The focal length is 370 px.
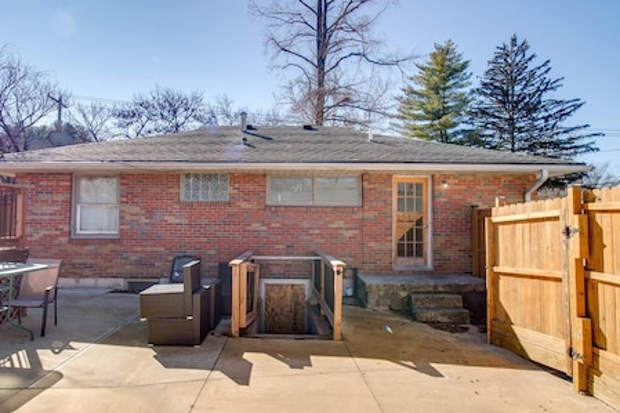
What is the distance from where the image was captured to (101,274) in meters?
7.86

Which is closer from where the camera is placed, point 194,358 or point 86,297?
point 194,358

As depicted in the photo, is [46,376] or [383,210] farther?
[383,210]

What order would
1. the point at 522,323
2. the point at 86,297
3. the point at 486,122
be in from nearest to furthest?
the point at 522,323 < the point at 86,297 < the point at 486,122

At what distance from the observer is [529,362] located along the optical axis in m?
4.70

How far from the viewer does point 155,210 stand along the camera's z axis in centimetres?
804

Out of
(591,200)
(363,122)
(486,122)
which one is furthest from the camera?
(486,122)

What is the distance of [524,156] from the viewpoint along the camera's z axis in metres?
8.98

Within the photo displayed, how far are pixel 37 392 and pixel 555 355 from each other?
5.30 m

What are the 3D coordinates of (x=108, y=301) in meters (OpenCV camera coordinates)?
(-3.94, 1.86, 6.76)

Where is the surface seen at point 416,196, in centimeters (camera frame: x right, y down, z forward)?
(241, -21, 881)

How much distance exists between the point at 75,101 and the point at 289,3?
14.0 metres

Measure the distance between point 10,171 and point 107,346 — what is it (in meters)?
5.85

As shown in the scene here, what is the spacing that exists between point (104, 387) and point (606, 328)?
4.78m

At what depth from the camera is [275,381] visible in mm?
3670

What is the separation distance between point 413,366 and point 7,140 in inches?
842

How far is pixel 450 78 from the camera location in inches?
1111

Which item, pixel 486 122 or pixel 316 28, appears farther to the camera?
pixel 486 122

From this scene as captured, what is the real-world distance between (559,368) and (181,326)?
4371mm

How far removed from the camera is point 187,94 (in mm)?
24707

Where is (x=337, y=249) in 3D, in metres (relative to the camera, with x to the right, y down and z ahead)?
(0.58, 0.97, 8.32)

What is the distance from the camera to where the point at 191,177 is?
8156 mm

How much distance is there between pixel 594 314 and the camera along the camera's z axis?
3852 millimetres
